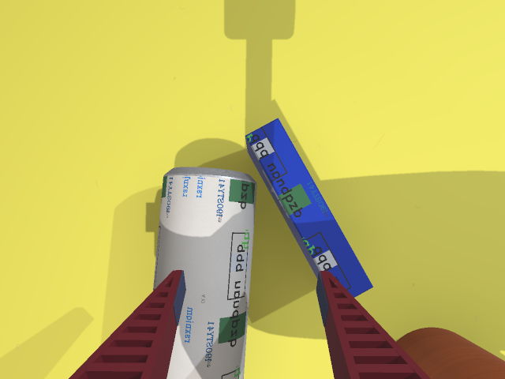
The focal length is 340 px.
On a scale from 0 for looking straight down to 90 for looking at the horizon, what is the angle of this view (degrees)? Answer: 5
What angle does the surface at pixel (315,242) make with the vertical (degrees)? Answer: 90
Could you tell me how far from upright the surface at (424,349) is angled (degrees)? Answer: 1
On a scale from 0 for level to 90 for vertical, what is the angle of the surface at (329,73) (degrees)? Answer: 0
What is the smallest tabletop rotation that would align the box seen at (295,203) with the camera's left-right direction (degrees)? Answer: 61
